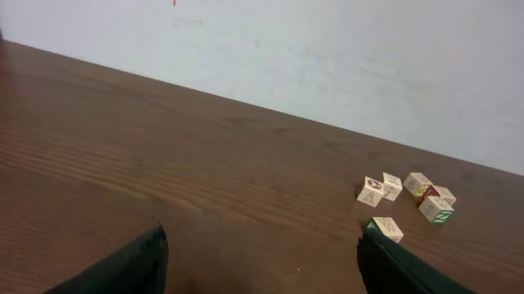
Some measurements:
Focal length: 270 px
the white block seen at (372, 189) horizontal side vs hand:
Right.
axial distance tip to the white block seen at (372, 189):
25.6cm.
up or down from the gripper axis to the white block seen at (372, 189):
Down.
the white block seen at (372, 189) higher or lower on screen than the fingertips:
Higher.
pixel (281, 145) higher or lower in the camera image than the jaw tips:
Higher.
